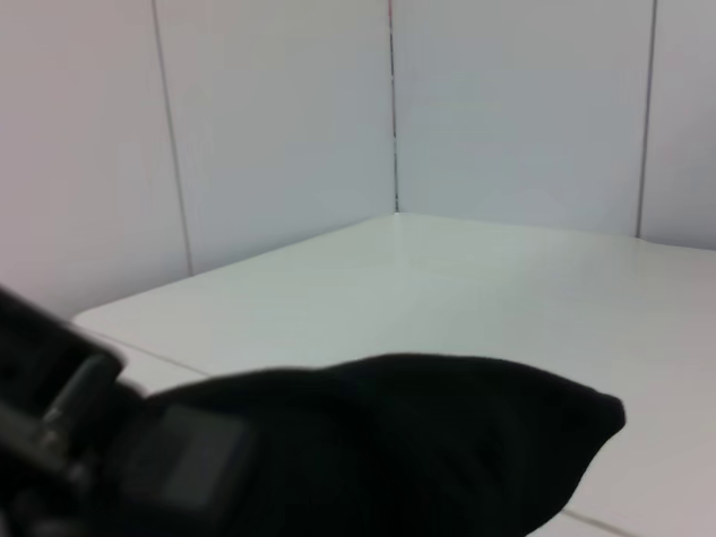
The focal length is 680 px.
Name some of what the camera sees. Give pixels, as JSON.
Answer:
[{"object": "shirt", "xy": [447, 439]}]

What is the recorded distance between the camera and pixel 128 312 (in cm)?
75.9

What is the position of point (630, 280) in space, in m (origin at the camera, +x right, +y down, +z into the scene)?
(0.297, 0.014, 0.750)

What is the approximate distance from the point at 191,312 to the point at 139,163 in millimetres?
209

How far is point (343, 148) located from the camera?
3.444 feet

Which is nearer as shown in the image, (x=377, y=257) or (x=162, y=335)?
(x=162, y=335)

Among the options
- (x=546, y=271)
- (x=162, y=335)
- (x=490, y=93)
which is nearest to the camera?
(x=162, y=335)

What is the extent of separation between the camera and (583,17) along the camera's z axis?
853 mm

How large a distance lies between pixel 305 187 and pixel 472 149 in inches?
9.96

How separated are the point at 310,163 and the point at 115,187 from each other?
297 millimetres

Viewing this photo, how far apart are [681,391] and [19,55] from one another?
69.5 cm

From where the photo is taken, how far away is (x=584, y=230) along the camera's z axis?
938mm

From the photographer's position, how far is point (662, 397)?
1.624 ft

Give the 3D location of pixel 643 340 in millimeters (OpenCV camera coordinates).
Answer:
(246, 63, 593)

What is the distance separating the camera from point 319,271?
2.842 feet

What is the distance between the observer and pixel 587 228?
3.060 ft

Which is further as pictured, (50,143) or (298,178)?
(298,178)

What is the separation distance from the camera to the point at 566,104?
35.47 inches
